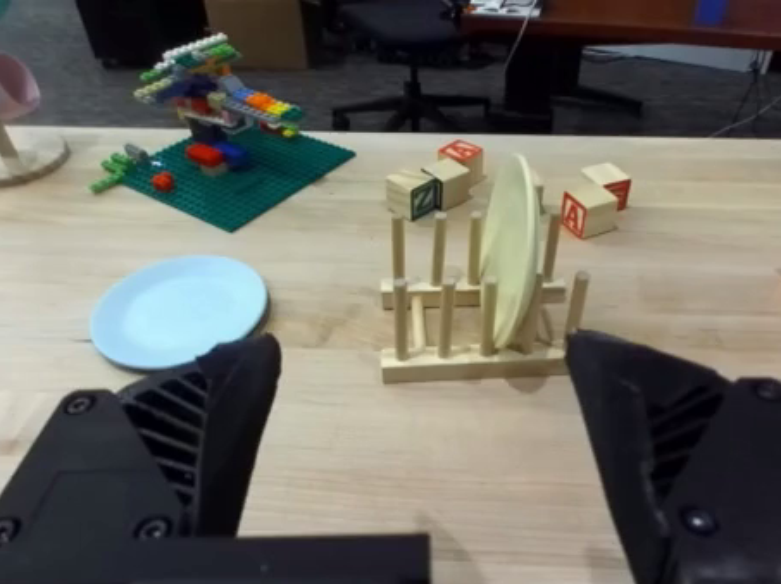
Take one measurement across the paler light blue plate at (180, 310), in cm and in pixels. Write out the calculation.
Actual size ≈ 11.4 cm
Edges: (96, 346), (257, 273)
Size in pixels = √((257 − 96)² + (346 − 273)²) = 177 px
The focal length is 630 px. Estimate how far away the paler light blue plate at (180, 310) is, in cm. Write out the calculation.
Distance = focal length × actual size ÷ size in pixels = 630 × 11.4 ÷ 177 = 40.6 cm
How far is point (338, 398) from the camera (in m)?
0.373
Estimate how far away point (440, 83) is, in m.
2.852
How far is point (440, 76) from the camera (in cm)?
290.6
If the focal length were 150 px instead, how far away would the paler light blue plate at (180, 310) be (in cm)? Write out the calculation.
Distance = focal length × actual size ÷ size in pixels = 150 × 11.4 ÷ 177 = 9.7 cm
